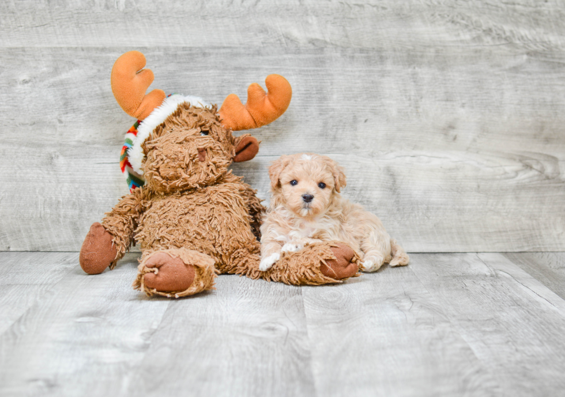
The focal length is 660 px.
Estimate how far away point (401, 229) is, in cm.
118.3
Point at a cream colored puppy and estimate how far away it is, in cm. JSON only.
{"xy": [320, 214], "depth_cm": 101.6}
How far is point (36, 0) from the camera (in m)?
1.117
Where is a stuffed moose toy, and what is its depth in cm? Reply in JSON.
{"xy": [195, 192], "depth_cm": 102.1}
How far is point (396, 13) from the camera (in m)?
1.140
